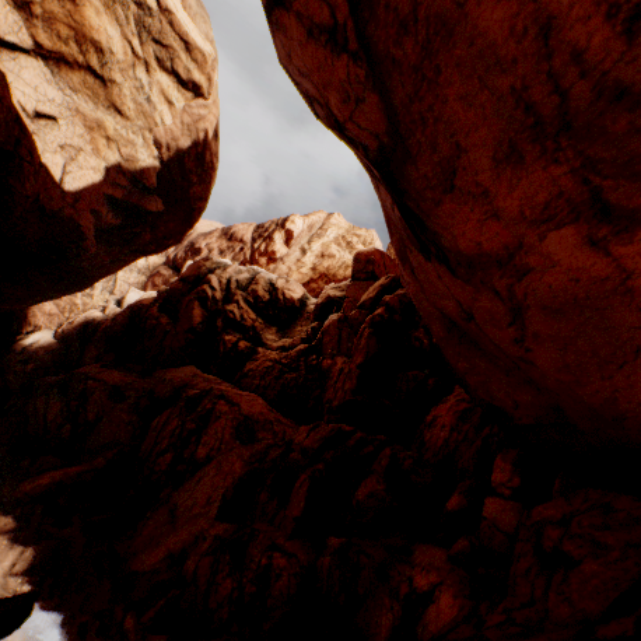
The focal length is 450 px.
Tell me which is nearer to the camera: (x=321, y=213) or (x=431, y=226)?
(x=431, y=226)

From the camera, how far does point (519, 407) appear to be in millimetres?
10211

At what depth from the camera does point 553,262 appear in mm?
6520

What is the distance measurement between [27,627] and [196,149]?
67.3 ft

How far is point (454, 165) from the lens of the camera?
6062mm

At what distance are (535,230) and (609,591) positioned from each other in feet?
17.1

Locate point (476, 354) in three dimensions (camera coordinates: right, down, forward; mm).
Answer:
(3834, 839, 10728)

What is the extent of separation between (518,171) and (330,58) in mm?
2894

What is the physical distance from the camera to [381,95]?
5841 millimetres

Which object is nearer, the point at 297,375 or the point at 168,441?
the point at 168,441

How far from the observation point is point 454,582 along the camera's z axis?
34.1ft

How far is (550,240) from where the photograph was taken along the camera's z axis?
6243 mm

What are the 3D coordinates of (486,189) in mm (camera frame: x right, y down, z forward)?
(2333, -1823, 6196)

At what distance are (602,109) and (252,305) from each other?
3323 centimetres

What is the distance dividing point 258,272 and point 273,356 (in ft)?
35.6

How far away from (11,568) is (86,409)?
1399 centimetres

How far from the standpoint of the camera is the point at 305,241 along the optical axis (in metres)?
43.9

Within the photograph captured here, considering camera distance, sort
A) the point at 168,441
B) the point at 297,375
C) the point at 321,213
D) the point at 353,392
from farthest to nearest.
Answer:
the point at 321,213 > the point at 297,375 > the point at 353,392 > the point at 168,441

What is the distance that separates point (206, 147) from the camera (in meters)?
24.2

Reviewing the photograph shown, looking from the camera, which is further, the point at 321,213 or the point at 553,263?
the point at 321,213

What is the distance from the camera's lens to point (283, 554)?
13.6 meters

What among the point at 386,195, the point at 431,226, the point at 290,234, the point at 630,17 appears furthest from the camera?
the point at 290,234

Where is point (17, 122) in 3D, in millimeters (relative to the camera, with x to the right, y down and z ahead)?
(-9003, -5906, 13984)
